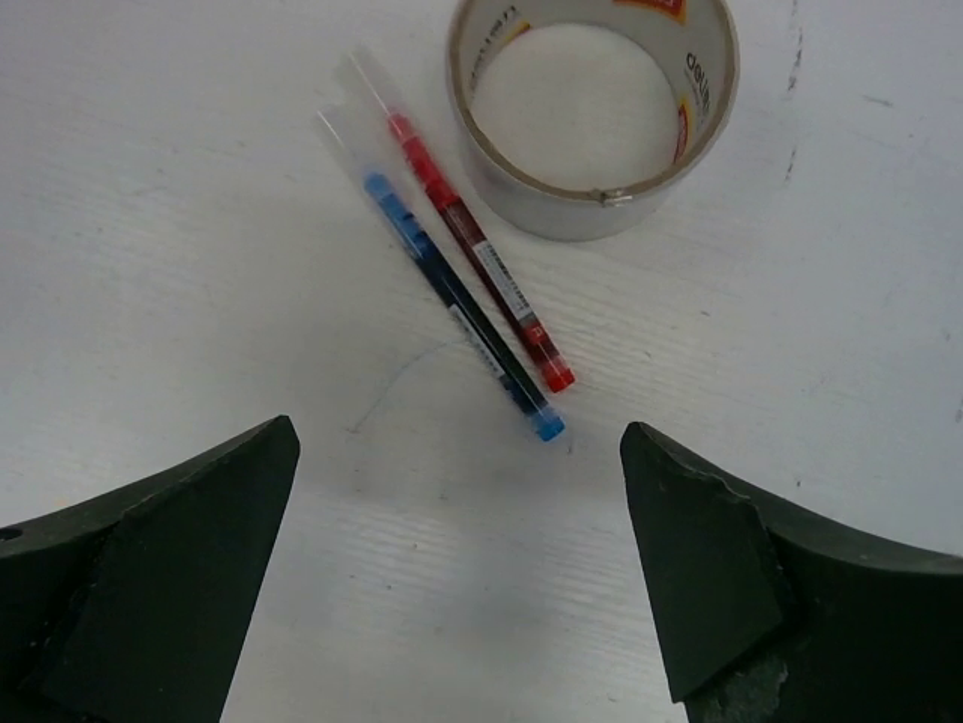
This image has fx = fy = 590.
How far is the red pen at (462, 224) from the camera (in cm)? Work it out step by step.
Actual size ≈ 14.4 cm
Edge pixels: (355, 52), (565, 388)
Size in pixels = sqrt((565 - 355)^2 + (388 - 52)^2) = 396 px
Distance = focal length * actual size / size in pixels = 590 * 14.4 / 396 = 21.5 cm
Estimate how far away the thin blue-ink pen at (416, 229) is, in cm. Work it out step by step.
Actual size ≈ 14.5 cm
Edge pixels: (327, 107), (561, 430)
Size in pixels = sqrt((561 - 327)^2 + (430 - 107)^2) = 399 px
Distance = focal length * actual size / size in pixels = 590 * 14.5 / 399 = 21.4 cm
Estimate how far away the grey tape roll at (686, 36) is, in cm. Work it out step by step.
Actual size ≈ 7.6 cm
Edge pixels: (459, 120), (726, 120)
Size in pixels = 726 - 459 = 267 px
Distance = focal length * actual size / size in pixels = 590 * 7.6 / 267 = 16.8 cm
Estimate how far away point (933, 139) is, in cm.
20.9
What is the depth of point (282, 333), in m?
0.215
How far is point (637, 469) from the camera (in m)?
0.139
